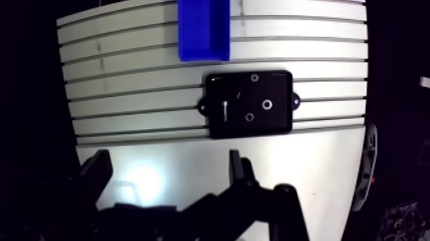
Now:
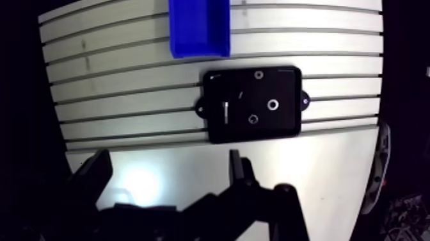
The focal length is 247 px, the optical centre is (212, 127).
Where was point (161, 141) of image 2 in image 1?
[166, 137]
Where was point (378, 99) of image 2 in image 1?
[364, 100]
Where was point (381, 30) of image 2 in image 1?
[366, 38]
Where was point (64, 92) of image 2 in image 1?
[78, 90]
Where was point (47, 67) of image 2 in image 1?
[63, 67]
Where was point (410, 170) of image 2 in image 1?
[405, 177]
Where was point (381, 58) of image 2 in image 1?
[366, 63]
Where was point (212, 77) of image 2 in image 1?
[213, 79]
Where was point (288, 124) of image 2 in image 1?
[281, 122]
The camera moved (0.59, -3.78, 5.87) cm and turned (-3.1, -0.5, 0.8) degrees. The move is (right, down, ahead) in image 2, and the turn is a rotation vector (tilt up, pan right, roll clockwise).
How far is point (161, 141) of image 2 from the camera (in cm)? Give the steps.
In image 1: (166, 137)
Lens distortion: small
Corrected for the turn = (166, 137) rotated by (3.1, 0.5, -0.8) degrees = (168, 124)
Disparity in y = 124 - 141 = -17 px
Pixels from centre = 124 - 127 = -3 px
Depth = (focal length × move down - pixels from centre × move ahead) / disparity = (247 × (-3.78) - (-3) × 5.87) / (-17) = (-933.66 - (-17.61)) / (-17) = -916.05 / (-17) = 53.9 cm
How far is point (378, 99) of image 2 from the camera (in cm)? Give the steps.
In image 1: (364, 100)
Lens distortion: too large to triangulate
Depth by eye ≈ 49.4 cm
